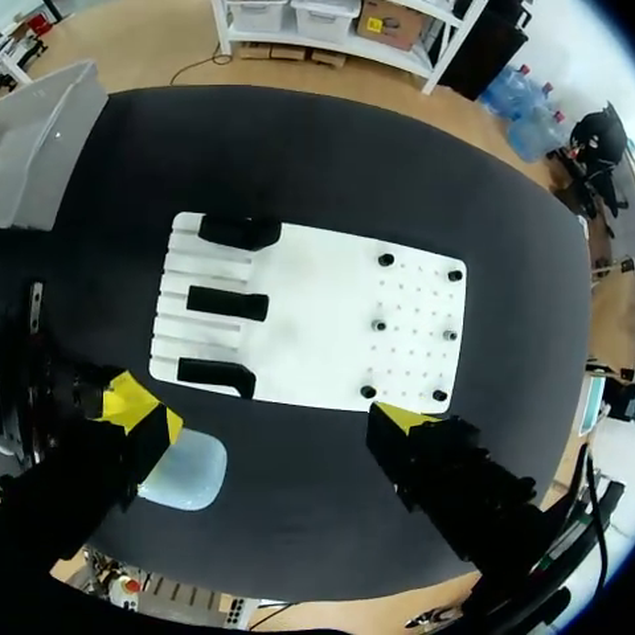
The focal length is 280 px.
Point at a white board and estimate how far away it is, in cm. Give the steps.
Position in the image: (318, 349)
Opposite edges: (296, 404), (324, 230)
Apparent size = √((324 − 296)² + (404 − 230)²) = 176 px
Real size ≈ 15.7 cm
Distance = focal length × real size / apparent size = 280 × 15.7 / 176 = 25.0 cm
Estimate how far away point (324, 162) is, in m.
0.25
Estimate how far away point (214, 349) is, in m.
0.24
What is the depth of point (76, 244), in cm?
25.0
